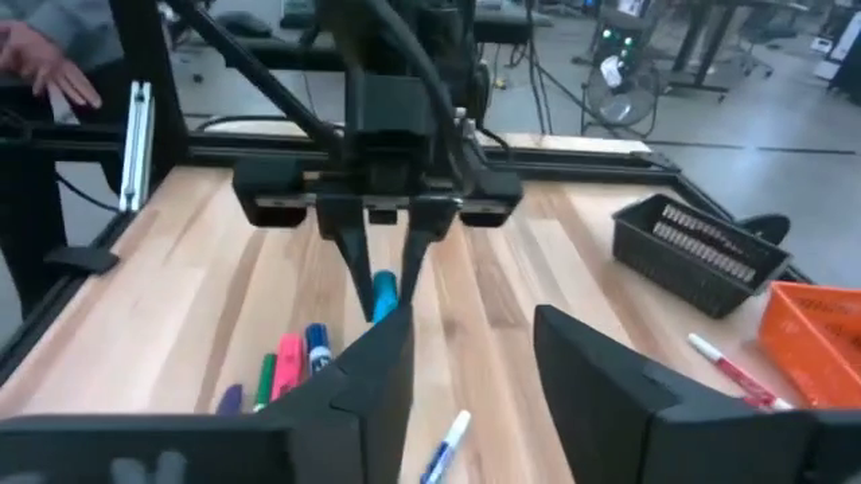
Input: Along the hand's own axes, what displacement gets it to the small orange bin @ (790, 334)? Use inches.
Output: right by 11.9; down by 5.9; forward by 9.1
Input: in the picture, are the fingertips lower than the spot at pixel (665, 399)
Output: no
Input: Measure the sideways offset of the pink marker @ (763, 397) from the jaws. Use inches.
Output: right by 10.4
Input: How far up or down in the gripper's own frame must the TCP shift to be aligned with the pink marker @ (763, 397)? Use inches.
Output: down by 7.4
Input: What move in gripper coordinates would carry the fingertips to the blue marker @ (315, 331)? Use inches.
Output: left by 4.2; down by 5.4; forward by 8.3
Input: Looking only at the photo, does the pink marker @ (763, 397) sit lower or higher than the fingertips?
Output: lower
